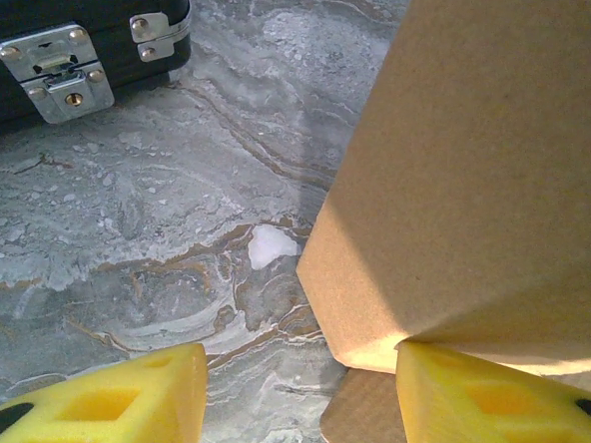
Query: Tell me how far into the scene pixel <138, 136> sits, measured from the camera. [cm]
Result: 16.9 cm.
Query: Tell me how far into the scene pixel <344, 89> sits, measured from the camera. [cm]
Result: 19.7 cm.
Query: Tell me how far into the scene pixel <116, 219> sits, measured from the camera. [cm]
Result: 15.5 cm.
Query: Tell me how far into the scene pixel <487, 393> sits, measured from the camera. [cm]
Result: 7.0 cm.
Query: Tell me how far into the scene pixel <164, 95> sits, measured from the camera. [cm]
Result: 17.8 cm.
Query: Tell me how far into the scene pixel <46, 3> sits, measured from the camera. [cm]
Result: 11.6 cm.
